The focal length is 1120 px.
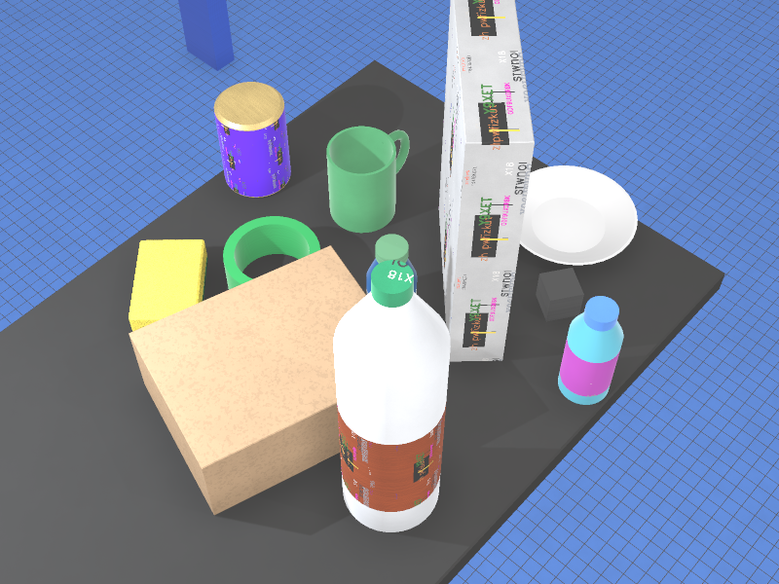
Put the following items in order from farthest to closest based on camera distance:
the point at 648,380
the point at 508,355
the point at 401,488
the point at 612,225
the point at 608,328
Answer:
the point at 648,380 > the point at 612,225 > the point at 508,355 > the point at 608,328 > the point at 401,488

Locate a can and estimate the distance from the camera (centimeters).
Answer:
(253, 138), 116.3 centimeters

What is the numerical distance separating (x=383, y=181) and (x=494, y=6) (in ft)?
0.822

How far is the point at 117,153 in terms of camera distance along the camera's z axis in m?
2.587

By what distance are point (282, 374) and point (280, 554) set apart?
0.158 meters

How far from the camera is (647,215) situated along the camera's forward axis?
97.37 inches

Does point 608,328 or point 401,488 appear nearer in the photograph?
point 401,488

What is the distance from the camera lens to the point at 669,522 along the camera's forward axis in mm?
2022

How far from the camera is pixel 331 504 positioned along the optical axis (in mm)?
1011

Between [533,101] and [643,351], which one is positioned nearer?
[643,351]

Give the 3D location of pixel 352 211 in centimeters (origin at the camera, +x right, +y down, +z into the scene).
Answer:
(-3.9, -8.5, 118.3)

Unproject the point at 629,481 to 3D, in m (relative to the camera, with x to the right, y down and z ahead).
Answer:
(0.445, 0.351, 2.072)

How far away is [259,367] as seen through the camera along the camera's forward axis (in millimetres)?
997

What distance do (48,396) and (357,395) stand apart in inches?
15.62

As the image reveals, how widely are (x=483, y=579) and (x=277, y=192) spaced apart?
982mm

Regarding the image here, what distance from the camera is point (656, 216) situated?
2.472 meters

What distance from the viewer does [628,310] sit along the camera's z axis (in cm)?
114.5

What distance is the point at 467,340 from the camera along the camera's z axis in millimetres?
1077

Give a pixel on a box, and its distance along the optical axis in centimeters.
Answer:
(252, 377), 99.1 centimeters
